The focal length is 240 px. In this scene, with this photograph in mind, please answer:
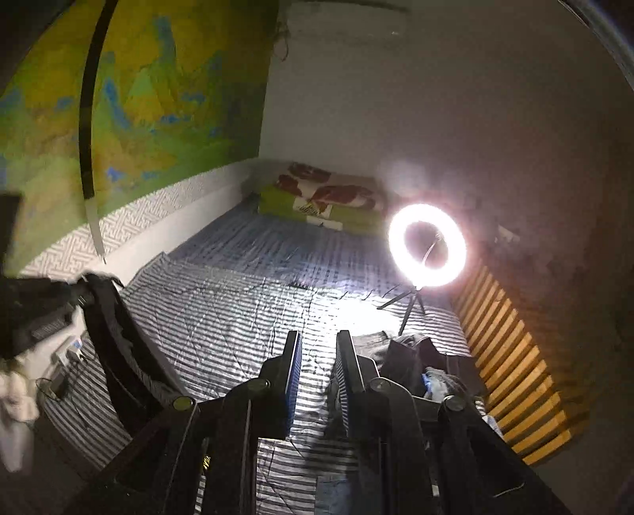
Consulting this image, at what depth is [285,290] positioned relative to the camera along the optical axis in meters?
0.99

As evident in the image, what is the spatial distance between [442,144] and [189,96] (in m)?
1.70

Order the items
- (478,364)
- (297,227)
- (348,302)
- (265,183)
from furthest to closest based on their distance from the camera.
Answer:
(265,183) → (297,227) → (348,302) → (478,364)

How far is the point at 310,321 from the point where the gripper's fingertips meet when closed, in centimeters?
73.7

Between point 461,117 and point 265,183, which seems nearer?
point 461,117

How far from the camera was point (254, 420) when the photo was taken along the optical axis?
2.61 inches

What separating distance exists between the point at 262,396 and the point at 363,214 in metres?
1.56

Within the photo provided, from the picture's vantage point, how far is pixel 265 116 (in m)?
1.62

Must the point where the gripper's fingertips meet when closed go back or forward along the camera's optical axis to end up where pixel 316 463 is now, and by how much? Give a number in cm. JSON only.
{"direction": "forward", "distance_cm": 31.9}

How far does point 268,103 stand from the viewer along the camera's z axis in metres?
1.56

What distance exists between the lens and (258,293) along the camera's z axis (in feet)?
3.11

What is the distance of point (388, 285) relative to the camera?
3.682 feet

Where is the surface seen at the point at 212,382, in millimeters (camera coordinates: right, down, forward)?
(-293, 291, 588)

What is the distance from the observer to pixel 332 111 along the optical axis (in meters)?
1.55

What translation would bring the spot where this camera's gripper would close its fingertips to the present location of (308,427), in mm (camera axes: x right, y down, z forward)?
(-27, 337, 401)

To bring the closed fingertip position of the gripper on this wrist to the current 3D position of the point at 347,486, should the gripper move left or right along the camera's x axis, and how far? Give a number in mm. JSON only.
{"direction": "right", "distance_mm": 63}

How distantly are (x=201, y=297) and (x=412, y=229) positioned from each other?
81.9 centimetres

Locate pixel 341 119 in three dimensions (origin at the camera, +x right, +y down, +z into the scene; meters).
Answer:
(0.171, -1.178, 1.572)

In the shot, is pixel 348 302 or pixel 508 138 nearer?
pixel 348 302

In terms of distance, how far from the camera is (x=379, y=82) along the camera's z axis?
1.37 m

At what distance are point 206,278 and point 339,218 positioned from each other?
0.92m

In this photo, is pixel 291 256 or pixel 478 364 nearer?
pixel 478 364

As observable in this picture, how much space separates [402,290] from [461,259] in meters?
0.42

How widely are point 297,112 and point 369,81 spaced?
1.997 ft

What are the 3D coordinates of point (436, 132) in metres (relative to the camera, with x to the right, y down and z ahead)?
(0.884, -1.088, 1.468)

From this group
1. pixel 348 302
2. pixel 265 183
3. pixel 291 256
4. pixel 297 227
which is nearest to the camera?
pixel 348 302

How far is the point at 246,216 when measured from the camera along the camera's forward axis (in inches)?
64.25
